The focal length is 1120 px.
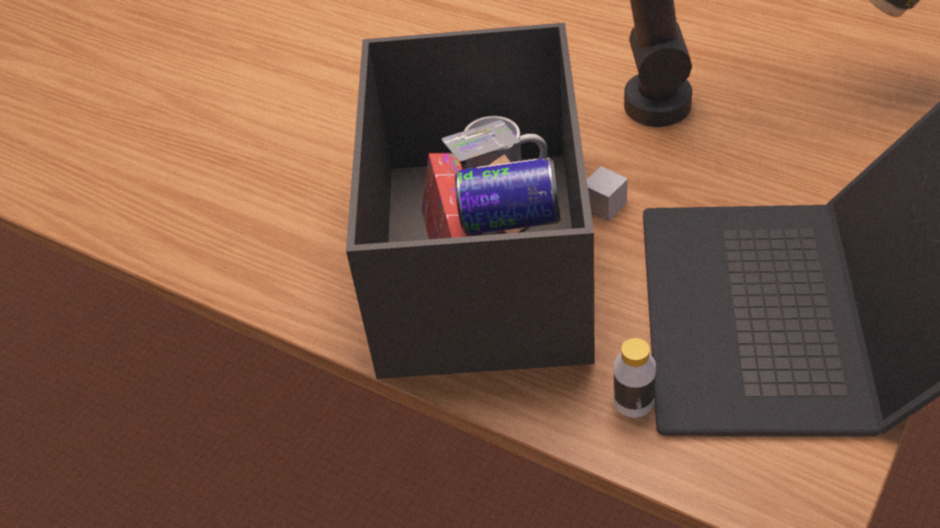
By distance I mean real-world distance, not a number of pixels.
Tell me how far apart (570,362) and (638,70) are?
0.455 metres

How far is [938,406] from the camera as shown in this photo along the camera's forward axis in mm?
2320

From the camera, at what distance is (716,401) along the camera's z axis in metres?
1.252

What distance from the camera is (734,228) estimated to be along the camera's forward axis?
143.4 cm

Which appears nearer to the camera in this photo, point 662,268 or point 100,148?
point 662,268

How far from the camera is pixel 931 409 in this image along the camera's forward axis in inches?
91.19

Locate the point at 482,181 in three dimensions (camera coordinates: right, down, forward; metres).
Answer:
(0.014, -0.090, 1.217)

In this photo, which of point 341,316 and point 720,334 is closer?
point 720,334

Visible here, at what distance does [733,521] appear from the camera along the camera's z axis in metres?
1.162

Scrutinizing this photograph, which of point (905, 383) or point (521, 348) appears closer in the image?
point (905, 383)

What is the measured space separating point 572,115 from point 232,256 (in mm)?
508

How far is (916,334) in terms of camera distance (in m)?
1.210

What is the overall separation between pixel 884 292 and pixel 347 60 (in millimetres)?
907

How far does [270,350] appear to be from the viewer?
258.0 cm

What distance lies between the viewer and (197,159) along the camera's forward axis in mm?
1640

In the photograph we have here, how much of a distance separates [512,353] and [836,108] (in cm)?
64.8

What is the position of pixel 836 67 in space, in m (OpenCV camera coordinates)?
(0.546, -0.293, 1.661)
